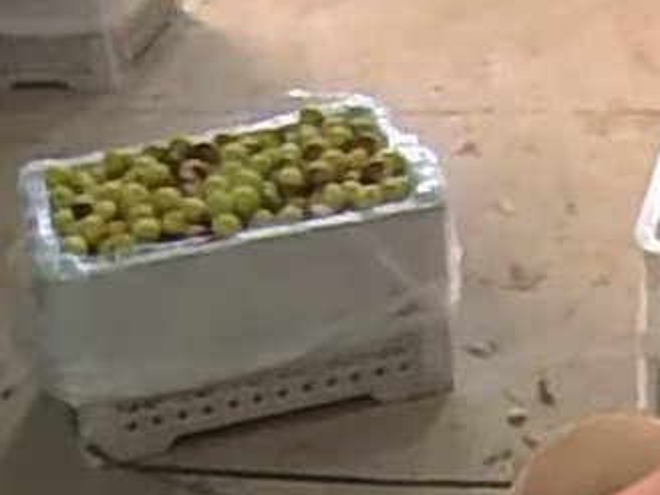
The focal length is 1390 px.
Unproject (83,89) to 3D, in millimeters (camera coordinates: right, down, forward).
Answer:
(-445, -285, 2504)

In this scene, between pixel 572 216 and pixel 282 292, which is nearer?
pixel 282 292

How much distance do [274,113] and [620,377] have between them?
1.646 ft

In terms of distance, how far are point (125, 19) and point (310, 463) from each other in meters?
1.269

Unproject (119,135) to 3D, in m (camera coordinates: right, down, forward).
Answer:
(-0.347, -0.185, 2.293)

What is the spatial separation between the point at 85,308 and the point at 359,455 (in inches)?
14.38

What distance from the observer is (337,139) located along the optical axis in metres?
1.532

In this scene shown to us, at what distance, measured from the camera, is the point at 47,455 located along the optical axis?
1.496 meters

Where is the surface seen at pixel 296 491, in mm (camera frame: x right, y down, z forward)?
(-33, 241, 1366)

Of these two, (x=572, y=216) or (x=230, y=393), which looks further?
(x=572, y=216)

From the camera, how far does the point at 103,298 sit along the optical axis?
135.3cm

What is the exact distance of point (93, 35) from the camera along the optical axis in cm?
251.5

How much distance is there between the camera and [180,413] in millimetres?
1461

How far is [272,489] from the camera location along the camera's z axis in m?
1.374

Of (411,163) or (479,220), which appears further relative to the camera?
(479,220)

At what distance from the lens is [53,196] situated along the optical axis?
149.3 centimetres

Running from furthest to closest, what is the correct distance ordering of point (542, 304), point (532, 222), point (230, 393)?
point (532, 222) → point (542, 304) → point (230, 393)

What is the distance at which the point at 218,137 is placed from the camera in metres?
1.569

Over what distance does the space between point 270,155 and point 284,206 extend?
11.7 centimetres

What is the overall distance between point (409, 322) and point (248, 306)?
0.178 m

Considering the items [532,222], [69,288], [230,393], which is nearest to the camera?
[69,288]

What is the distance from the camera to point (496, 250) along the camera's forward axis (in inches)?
69.58

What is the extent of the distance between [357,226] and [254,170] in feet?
0.465
